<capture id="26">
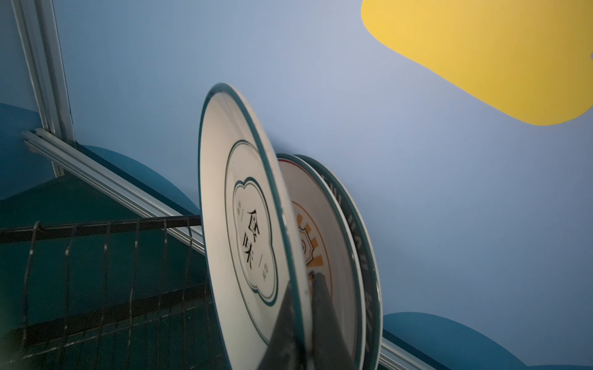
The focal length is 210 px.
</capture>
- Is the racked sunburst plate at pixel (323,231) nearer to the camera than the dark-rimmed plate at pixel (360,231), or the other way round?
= dark-rimmed plate
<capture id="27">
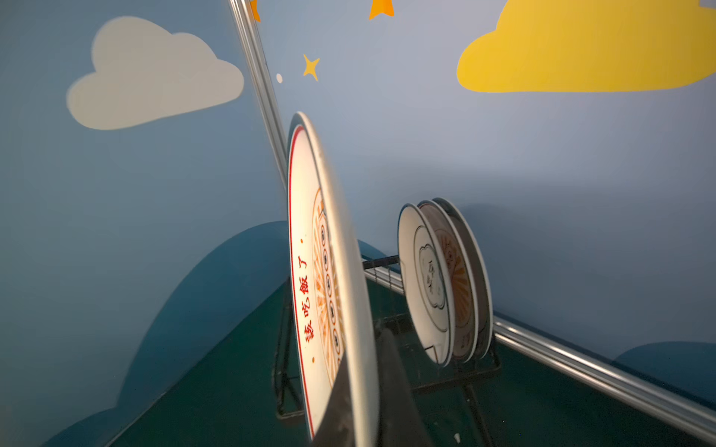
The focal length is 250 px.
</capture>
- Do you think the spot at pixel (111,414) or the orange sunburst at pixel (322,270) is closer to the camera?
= orange sunburst at pixel (322,270)
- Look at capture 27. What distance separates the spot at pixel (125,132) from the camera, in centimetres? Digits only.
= 47.1
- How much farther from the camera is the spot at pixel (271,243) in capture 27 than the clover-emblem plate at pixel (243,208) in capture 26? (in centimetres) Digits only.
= 60.9
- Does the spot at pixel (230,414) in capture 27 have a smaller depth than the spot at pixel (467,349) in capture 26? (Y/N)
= N
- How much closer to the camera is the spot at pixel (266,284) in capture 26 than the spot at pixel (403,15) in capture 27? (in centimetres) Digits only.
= 23.6
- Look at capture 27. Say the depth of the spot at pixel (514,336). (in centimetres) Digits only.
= 48.0
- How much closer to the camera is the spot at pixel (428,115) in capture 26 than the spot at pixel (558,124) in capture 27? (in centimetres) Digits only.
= 7.4
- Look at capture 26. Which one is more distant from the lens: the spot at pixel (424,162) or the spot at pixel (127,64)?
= spot at pixel (127,64)
